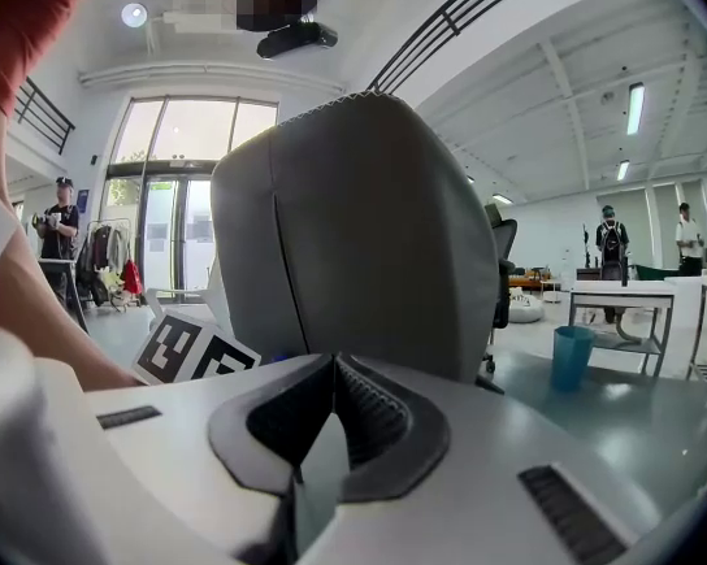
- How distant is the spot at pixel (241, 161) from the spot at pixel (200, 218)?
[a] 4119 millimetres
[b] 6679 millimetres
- a
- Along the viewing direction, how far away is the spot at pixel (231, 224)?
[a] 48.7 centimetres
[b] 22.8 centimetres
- b
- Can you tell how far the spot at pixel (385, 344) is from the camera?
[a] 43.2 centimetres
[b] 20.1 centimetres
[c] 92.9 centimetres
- b
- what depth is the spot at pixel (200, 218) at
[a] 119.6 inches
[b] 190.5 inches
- a
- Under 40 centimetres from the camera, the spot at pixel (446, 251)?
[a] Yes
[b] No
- a
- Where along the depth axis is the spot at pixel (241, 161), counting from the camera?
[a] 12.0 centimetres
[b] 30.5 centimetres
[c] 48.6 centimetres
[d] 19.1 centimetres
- d
